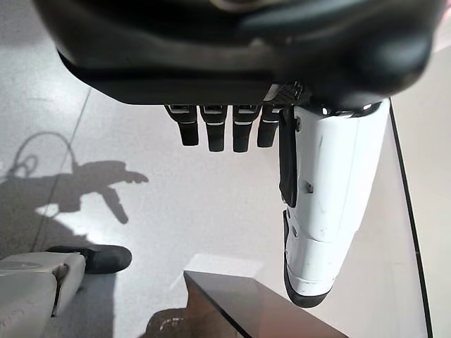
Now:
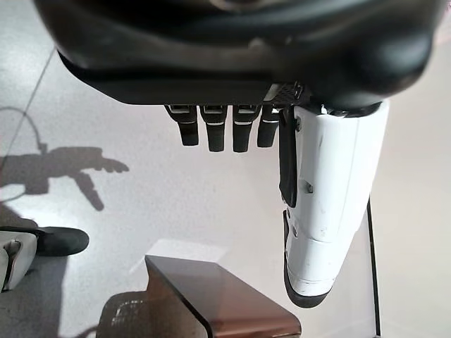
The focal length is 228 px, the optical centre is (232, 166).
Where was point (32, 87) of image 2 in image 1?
[77, 115]
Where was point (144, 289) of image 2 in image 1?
[184, 305]
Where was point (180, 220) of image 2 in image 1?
[215, 234]
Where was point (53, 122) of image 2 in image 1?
[96, 145]
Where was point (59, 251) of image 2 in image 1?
[106, 268]
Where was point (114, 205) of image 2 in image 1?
[153, 221]
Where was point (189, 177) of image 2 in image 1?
[221, 190]
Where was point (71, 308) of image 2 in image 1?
[117, 325]
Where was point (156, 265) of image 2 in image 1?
[195, 281]
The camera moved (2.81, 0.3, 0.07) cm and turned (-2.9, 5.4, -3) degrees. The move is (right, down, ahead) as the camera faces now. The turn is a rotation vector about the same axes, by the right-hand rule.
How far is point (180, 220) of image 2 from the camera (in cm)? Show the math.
In image 1: (215, 234)
Lens distortion: small
With the camera's turn undone = (215, 234) rotated by (2.9, -5.4, 3) degrees = (190, 221)
Shift in x = 190 - 180 = 10 px
Pixels from centre = 190 - 232 = -42 px
Depth = (focal length × move right - pixels from centre × move ahead) / shift = (228 × 2.81 - (-42) × 0.07) / 10 = (640.68 - (-2.94)) / 10 = 643.62 / 10 = 64.4 cm
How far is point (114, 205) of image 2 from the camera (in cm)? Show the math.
In image 1: (153, 221)
Lens distortion: small
With the camera's turn undone = (153, 221) rotated by (2.9, -5.4, 3) degrees = (126, 206)
Shift in x = 126 - 114 = 12 px
Pixels from centre = 126 - 232 = -106 px
Depth = (focal length × move right - pixels from centre × move ahead) / shift = (228 × 2.81 - (-106) × 0.07) / 12 = (640.68 - (-7.42)) / 12 = 648.1 / 12 = 54.0 cm
